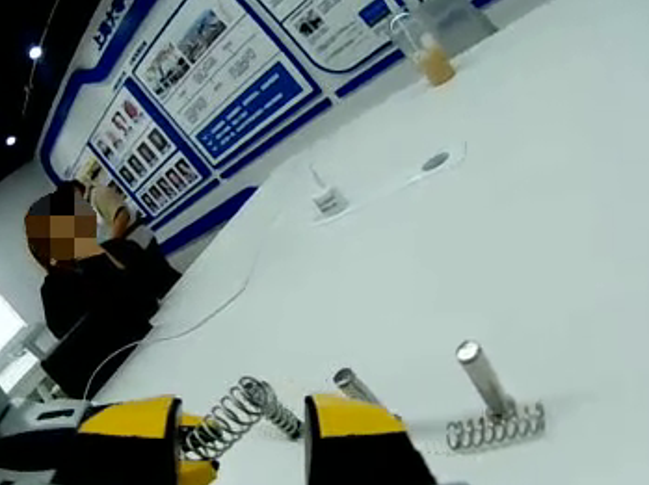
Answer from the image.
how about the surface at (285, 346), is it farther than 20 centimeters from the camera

Yes

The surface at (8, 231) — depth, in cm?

352.7 centimeters

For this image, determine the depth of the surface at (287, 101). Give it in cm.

243.4 centimeters

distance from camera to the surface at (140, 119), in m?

2.925 meters

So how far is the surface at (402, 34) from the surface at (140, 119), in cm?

283.9 centimeters

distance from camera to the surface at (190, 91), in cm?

259.8 centimeters

